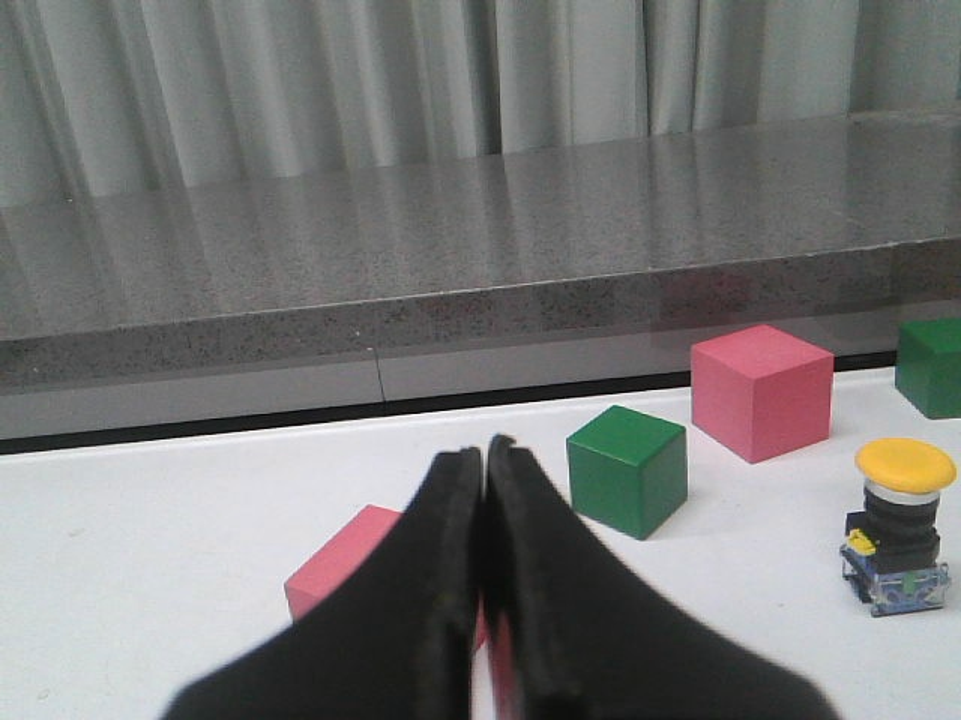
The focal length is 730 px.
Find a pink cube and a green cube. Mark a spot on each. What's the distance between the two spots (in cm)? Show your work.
Pink cube: at (759, 378), depth ≈ 44.2 cm
Green cube: at (625, 456), depth ≈ 39.7 cm
Offset in the image plane ≈ 9.6 cm
Depth offset = 44.2 − 39.7 = 4.5 cm
Straight-line distance = √(offset in the image plane² + depth offset²) = √(9.6² + 4.5²) = 10.6 cm
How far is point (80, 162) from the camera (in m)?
1.133
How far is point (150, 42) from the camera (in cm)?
104.2
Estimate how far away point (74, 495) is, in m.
0.522
